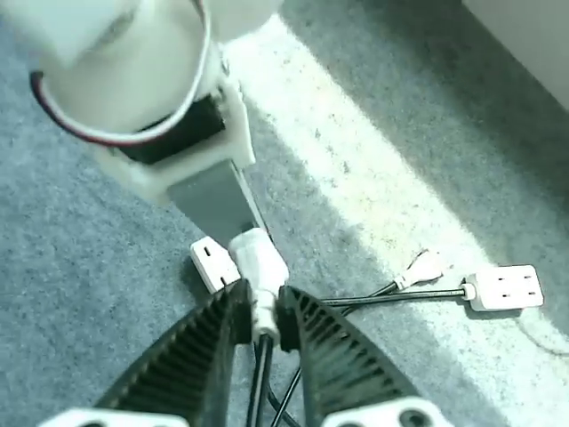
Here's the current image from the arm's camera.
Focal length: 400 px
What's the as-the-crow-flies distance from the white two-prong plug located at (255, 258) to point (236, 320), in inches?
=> 1.3 inches
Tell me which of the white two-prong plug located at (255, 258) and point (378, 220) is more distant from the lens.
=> point (378, 220)
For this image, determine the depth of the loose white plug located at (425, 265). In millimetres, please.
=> 299 millimetres
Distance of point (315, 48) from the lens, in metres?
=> 0.342 metres
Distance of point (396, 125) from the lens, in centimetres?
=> 33.7 centimetres
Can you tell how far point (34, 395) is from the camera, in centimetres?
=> 22.2 centimetres
